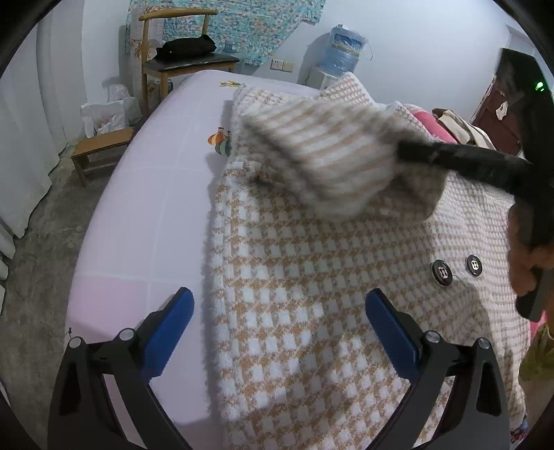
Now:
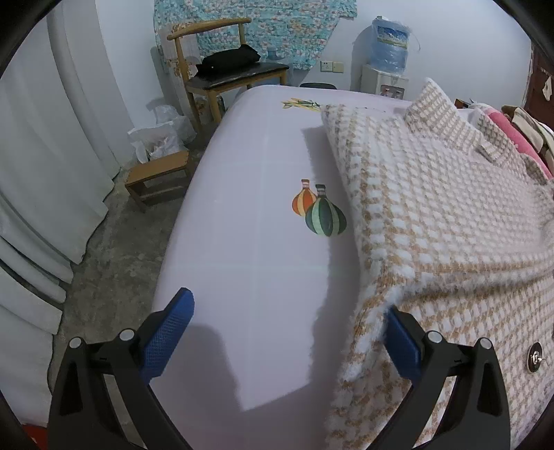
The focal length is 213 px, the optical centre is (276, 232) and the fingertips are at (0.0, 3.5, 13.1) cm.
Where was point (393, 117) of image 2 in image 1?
[304, 97]
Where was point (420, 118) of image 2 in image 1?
[329, 99]
